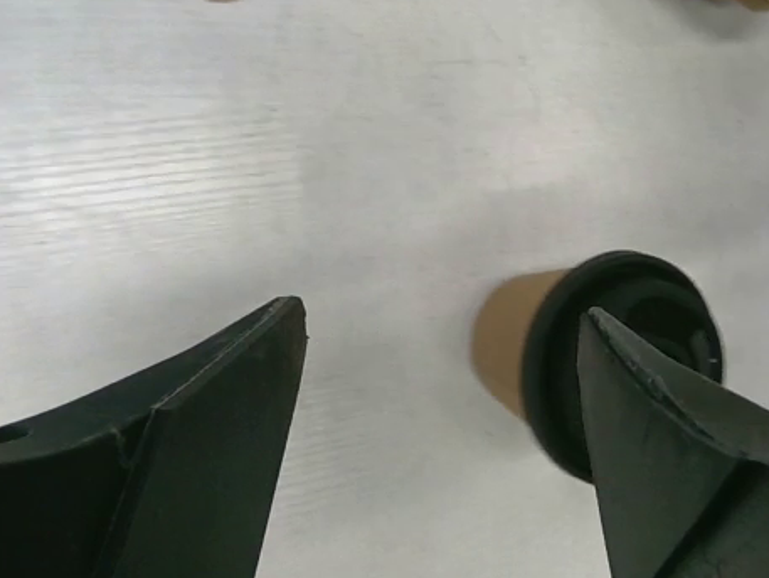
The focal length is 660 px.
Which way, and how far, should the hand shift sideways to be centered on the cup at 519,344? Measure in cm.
Right 2.7 centimetres
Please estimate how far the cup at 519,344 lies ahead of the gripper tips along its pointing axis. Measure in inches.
2.2 inches
